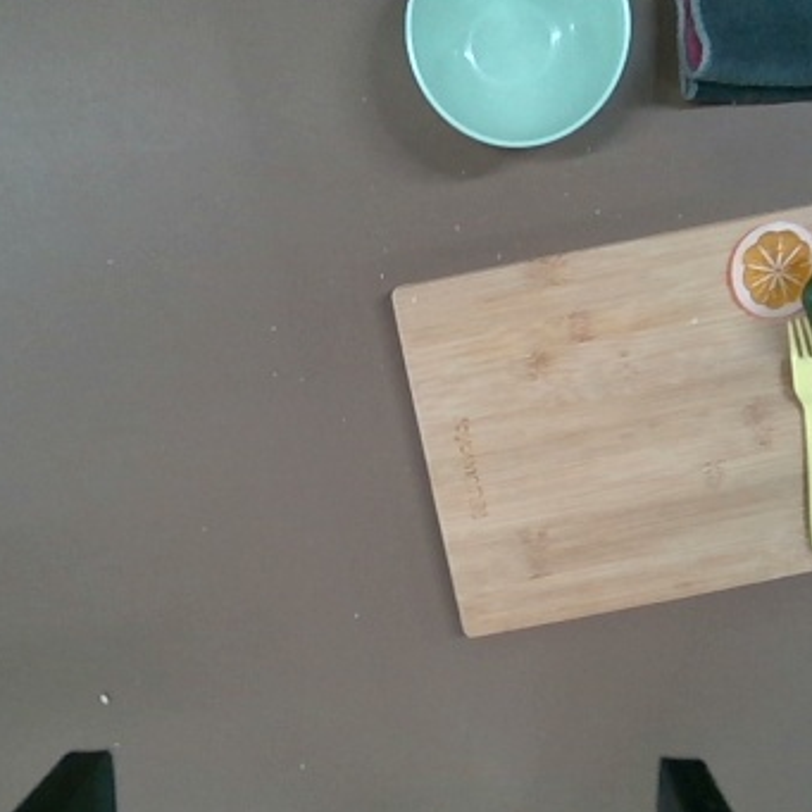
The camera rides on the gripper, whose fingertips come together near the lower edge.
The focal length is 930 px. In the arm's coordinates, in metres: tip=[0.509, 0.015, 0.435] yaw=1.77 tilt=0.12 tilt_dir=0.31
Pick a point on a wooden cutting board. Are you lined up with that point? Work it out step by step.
Wooden cutting board: pixel (606, 410)
Where the gripper would land: (422, 380)
Gap right in the picture ≈ 0.116 m
Gap up in the picture ≈ -0.020 m
Picture right, in the arm's axes = (cos(yaw), sin(yaw)) = (cos(1.77), sin(1.77)) = (-0.198, 0.980)
Picture up, in the arm's axes = (-sin(yaw), cos(yaw)) = (-0.980, -0.198)
Move = gap right · picture right + gap up · picture up = 0.116 · (-0.198, 0.980) + (-0.020) · (-0.980, -0.198) = (-0.003, 0.118) m
New position = tip + move = (0.509, 0.015) + (-0.003, 0.118) = (0.506, 0.133) m
Length of the move = √((-0.003)² + 0.118²) = 0.118 m
Lined up (within 0.02 m)? 0.118 ≥ 0.02, so no
